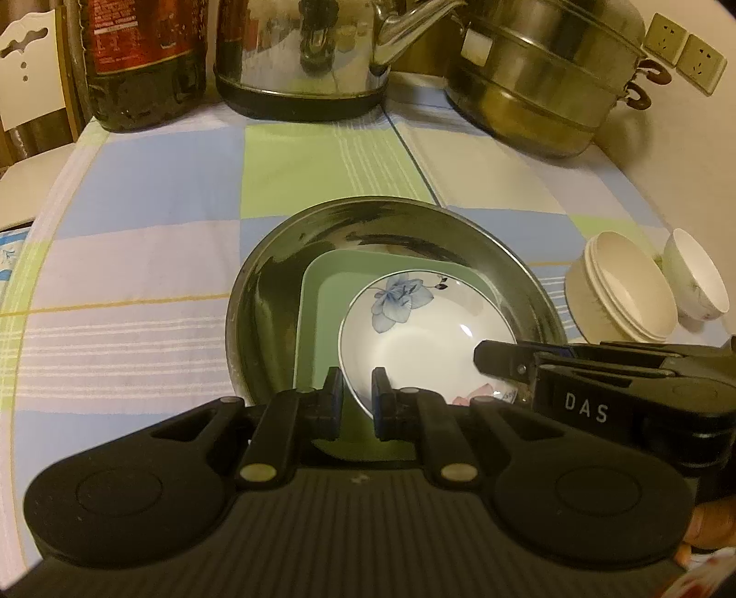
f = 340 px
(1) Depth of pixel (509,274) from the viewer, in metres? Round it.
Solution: About 0.24 m.
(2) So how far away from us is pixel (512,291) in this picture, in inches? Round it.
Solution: About 9 in.
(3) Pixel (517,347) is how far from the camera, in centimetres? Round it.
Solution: About 17 cm.
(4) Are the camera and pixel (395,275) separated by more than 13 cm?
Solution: Yes.
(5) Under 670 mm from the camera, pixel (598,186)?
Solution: Yes.
